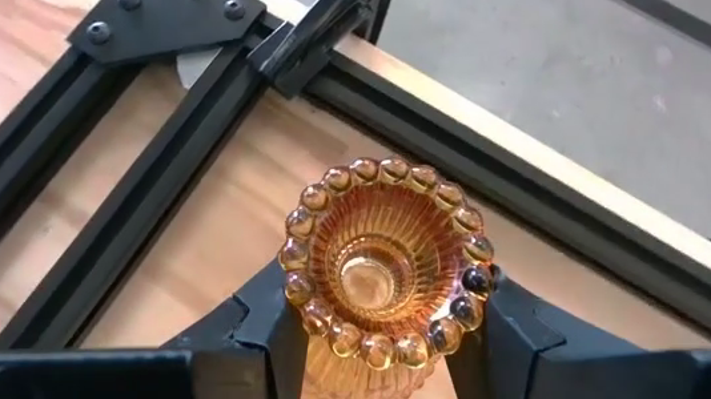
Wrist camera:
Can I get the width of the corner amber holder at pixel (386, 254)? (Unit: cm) It measures about 3.8 centimetres.
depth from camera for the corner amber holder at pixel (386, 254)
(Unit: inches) Looks like 3.6 inches.
